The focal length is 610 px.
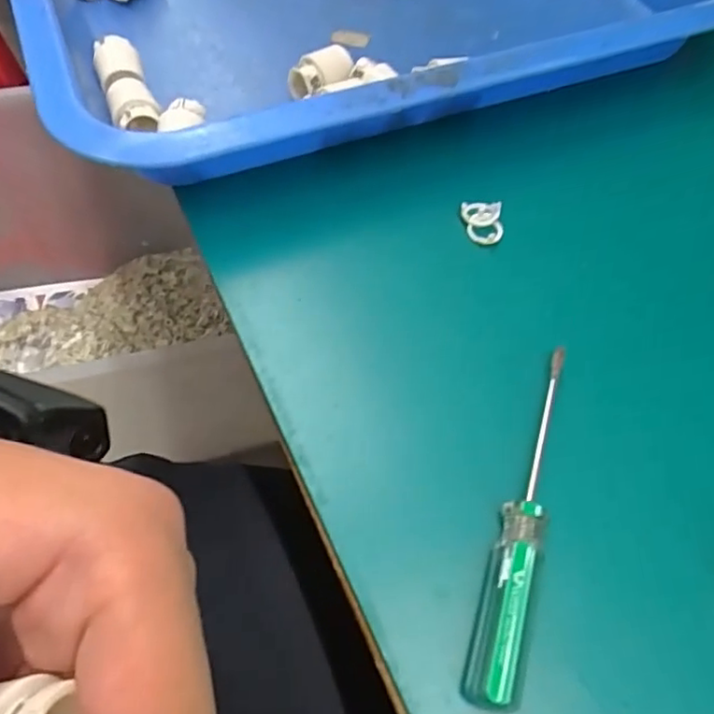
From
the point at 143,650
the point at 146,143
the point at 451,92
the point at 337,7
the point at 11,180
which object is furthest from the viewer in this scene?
the point at 11,180

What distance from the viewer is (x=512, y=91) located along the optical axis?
29.1cm

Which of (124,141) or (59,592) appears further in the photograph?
(124,141)

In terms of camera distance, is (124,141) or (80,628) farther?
(124,141)

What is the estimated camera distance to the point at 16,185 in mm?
959

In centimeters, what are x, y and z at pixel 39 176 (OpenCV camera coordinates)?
(-49.7, -28.3, 95.8)

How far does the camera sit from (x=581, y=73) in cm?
29.7

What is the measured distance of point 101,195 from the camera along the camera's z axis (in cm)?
100.7

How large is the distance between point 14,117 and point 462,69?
0.834 meters

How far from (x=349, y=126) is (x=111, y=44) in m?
0.127

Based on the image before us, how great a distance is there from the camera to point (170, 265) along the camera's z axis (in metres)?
1.038

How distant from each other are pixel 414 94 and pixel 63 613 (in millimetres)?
214

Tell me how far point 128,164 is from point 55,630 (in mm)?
170

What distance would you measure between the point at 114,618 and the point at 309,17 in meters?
0.371

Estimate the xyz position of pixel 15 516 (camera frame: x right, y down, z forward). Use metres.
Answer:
(-0.057, 0.027, 0.103)

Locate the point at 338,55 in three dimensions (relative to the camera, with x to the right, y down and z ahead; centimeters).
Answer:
(-0.8, -13.5, 27.4)

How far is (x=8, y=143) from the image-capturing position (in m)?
0.895

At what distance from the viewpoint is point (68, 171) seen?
3.152ft

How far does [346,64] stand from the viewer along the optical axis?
0.275 metres

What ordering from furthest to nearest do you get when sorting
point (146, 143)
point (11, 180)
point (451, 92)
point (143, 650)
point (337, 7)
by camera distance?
1. point (11, 180)
2. point (337, 7)
3. point (451, 92)
4. point (146, 143)
5. point (143, 650)

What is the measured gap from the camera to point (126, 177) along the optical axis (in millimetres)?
972

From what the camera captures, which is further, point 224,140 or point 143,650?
point 224,140
